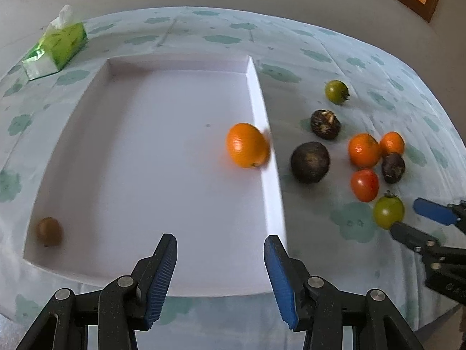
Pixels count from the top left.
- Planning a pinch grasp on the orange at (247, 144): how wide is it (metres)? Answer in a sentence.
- The real width of the orange at (247, 144) is roughly 0.034 metres.
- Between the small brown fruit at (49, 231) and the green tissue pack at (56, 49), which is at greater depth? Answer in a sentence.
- Of the two, the small brown fruit at (49, 231) and the green tissue pack at (56, 49), the farther is the green tissue pack.
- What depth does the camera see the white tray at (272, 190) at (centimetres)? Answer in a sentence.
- From the viewpoint of this photo, the white tray at (272, 190) is 17.7 centimetres away.
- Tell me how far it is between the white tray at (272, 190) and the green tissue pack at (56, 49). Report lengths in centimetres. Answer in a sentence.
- A string stretched from the white tray at (272, 190) to the green tissue pack at (56, 49) would measure 43.9 centimetres.
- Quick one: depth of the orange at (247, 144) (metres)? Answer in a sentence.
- From the lens, the orange at (247, 144) is about 0.182 metres away.
